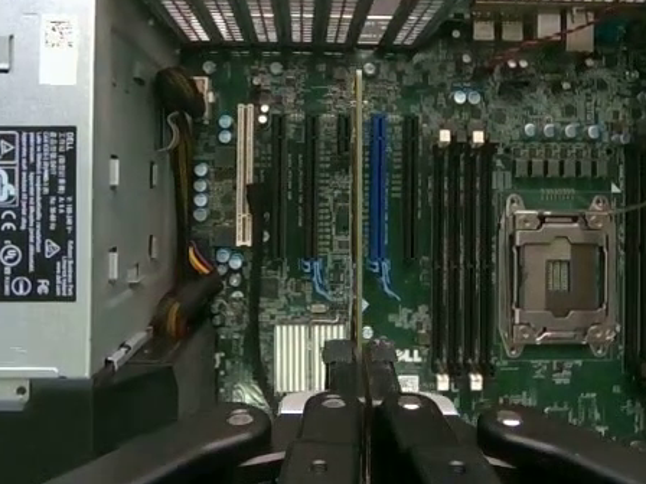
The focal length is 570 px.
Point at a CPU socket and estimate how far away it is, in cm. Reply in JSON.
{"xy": [555, 260], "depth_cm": 35.7}
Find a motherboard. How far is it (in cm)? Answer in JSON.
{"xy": [479, 205], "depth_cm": 35.7}
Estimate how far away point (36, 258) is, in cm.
20.6
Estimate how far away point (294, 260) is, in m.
0.35
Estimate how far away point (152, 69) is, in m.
0.29
